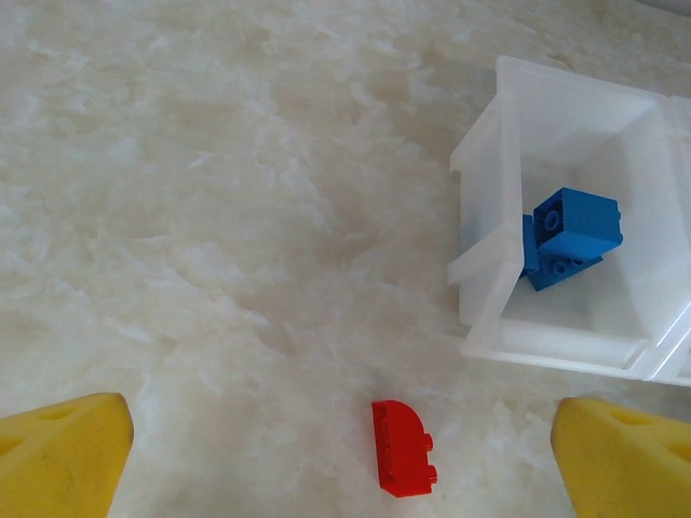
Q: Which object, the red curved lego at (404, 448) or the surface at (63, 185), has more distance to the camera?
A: That's the surface at (63, 185).
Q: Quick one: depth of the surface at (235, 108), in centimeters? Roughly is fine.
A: Close to 31 cm.
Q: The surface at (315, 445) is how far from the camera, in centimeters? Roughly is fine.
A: Maybe 24 cm.
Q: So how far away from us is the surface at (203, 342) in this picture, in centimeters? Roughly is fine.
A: It's roughly 25 cm from the lens.
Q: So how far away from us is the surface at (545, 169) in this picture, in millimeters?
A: Maybe 337 mm.
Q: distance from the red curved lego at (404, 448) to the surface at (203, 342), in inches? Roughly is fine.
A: They're about 5 in apart.
